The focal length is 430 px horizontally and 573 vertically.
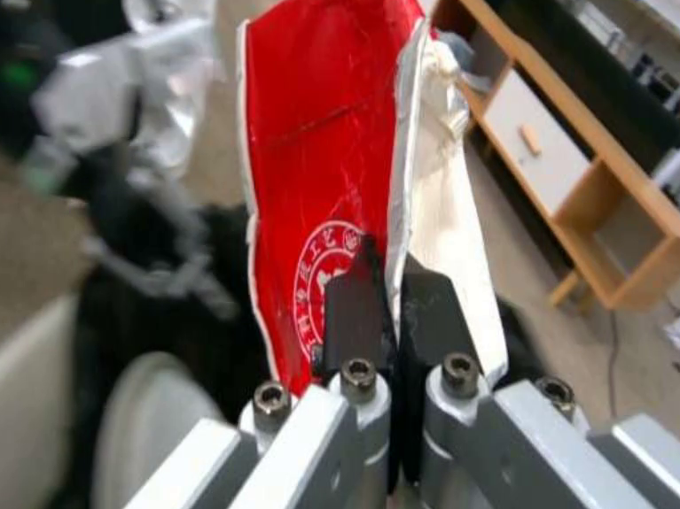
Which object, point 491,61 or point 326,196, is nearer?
point 326,196

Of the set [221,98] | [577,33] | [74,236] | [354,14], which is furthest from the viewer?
[577,33]

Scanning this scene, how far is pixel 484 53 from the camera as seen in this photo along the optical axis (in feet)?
6.55

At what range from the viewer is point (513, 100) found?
166.2 cm

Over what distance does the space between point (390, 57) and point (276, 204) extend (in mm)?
61

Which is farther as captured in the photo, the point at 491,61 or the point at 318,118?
the point at 491,61

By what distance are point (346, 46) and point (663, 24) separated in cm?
296.1

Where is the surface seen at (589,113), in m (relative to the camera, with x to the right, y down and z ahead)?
(0.968, -0.410, 1.670)

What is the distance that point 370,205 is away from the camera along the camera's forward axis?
147mm

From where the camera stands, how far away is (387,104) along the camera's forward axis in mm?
141

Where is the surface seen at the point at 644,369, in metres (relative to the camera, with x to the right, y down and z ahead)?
(1.136, 0.323, 1.581)

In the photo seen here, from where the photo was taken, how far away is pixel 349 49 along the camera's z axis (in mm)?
148

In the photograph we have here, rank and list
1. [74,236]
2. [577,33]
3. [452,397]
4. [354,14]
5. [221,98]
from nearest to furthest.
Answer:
[452,397]
[354,14]
[74,236]
[221,98]
[577,33]

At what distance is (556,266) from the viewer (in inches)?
66.44

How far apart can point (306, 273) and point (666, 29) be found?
9.811ft

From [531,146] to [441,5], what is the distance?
732 mm

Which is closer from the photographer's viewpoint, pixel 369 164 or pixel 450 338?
pixel 450 338

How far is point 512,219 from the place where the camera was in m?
1.73

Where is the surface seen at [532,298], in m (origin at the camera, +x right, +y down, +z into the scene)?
(0.649, 0.113, 1.445)

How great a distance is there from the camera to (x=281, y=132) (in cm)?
16.5

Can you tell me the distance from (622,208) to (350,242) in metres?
1.75

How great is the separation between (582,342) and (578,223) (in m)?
0.33

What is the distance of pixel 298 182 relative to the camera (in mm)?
163
